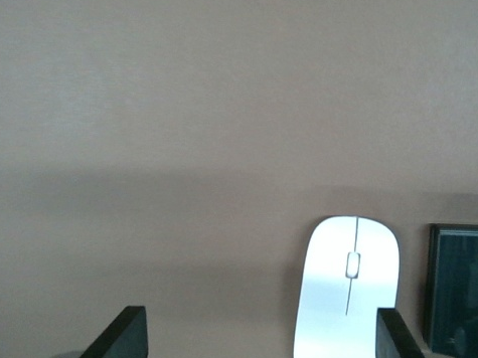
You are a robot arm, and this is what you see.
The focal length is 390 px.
(1) For the fingertips to meet the mouse at pixel (350, 271), what sideways, vertical and forward/back shift is required?
Solution: 1.9 in to the right; 0.2 in up; 2.6 in forward
